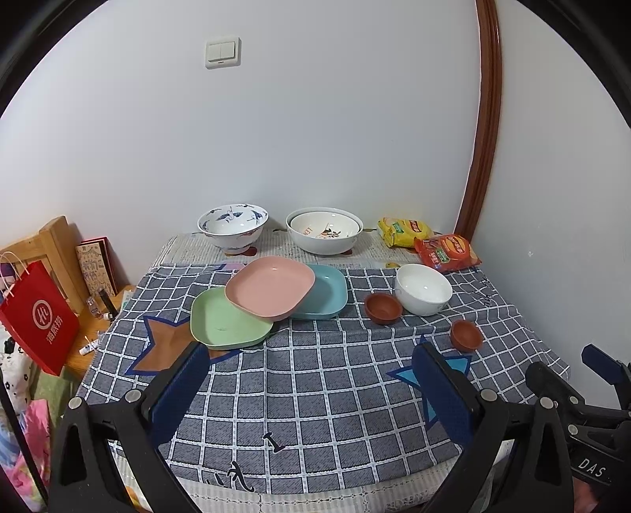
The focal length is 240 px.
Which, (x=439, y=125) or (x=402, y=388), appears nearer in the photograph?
(x=402, y=388)

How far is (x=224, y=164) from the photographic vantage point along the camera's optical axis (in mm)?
586

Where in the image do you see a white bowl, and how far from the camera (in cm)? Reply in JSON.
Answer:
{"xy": [424, 288], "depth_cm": 48.1}

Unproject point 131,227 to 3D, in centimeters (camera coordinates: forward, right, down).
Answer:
(62.6, -59.4, -15.6)

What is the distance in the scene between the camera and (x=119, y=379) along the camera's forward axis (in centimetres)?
27.0

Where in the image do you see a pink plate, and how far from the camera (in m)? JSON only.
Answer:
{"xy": [271, 285], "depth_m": 0.448}

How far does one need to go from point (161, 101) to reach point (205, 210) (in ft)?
1.20

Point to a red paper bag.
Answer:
(38, 316)

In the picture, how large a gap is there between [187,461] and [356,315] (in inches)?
14.77

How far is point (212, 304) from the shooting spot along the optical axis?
43.5 cm

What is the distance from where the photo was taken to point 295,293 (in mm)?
425

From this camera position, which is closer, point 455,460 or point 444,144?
point 455,460

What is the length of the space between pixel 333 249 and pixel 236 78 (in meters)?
0.52

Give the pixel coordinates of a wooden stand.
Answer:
(51,245)

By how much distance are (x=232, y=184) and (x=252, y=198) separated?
0.233ft

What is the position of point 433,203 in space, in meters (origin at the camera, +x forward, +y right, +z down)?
(0.732, 0.415, -0.243)

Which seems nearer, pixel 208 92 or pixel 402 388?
pixel 402 388

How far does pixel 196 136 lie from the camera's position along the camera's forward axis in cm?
52.6

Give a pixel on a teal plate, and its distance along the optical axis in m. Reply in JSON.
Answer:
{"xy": [325, 294], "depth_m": 0.487}

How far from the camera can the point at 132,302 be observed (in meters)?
0.41

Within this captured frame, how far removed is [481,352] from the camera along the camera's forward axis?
1.203 feet

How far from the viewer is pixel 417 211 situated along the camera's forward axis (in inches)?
29.29

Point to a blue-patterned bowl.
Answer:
(233,227)
